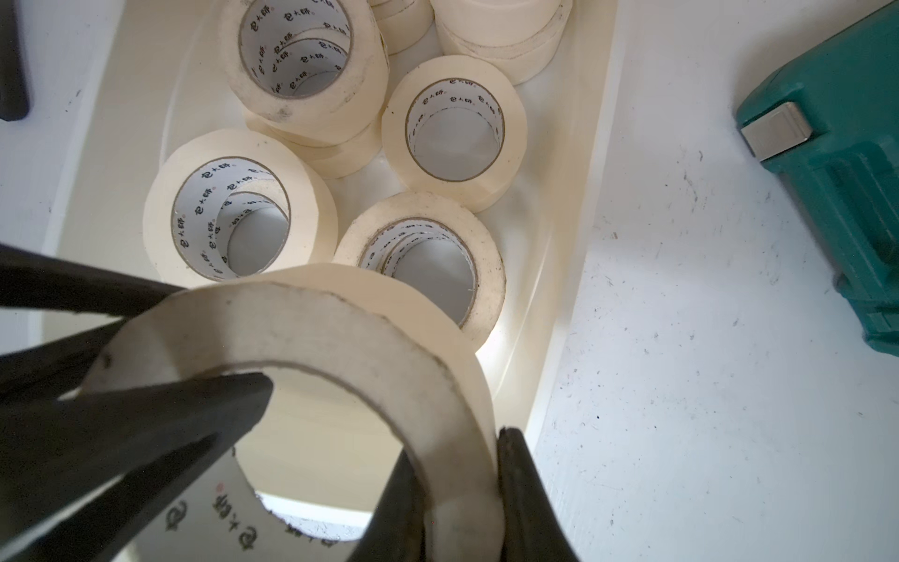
Horizontally, the shallow white plastic tub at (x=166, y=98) is offset from the gripper to the left.
The lateral offset of the roll at (x=457, y=80) from the gripper fingertips is 0.3 cm to the left.
The teal tool case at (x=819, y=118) has a depth from the camera of 24.0 cm.
Along the gripper's pointing direction, the shallow white plastic tub lies ahead of the fingertips by 21.6 cm.
The axial distance from the jaws to the roll at (x=457, y=80) is 23.6 cm.
Aiming the end effector at the roll at (x=457, y=80) requires, in the camera image, a move up.
To line the gripper up with the teal tool case, it should move 27.4 cm to the right and 8.2 cm up.
For the arm to point straight at the shallow white plastic tub, its up/down shift in the gripper's own frame is 9.5 cm up.
